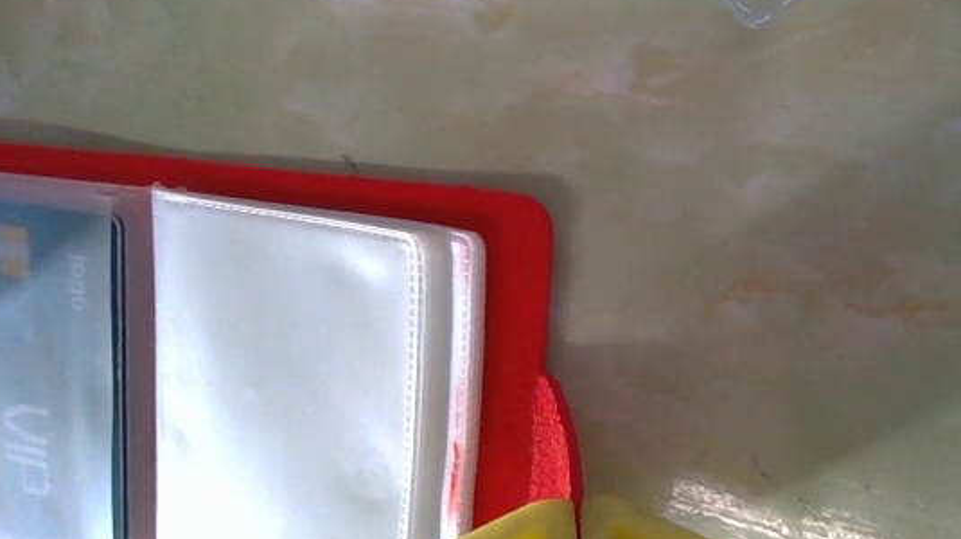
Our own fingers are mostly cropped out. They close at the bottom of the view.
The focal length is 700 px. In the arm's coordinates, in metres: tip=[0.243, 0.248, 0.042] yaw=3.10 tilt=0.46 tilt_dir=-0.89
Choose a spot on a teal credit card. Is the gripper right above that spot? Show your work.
Teal credit card: at (54, 331)
Where the gripper would land: (632, 452)
Error right in the picture ≈ -0.119 m
Error up in the picture ≈ 0.020 m
Picture right, in the arm's axes = (cos(yaw), sin(yaw)) = (cos(3.10), sin(3.10)) = (-0.999, 0.042)
Picture up, in the arm's axes = (-sin(yaw), cos(yaw)) = (-0.042, -0.999)
Move = error right × picture right + error up × picture up = -0.119 × (-0.999, 0.042) + 0.020 × (-0.042, -0.999) = (0.118, -0.025) m
Goal = tip + move = (0.243, 0.248) + (0.118, -0.025) = (0.361, 0.223) m
Distance to move = √(0.118² + (-0.025)²) = 0.121 m
Lined up (within 0.02 m)? 0.121 ≥ 0.02, so no
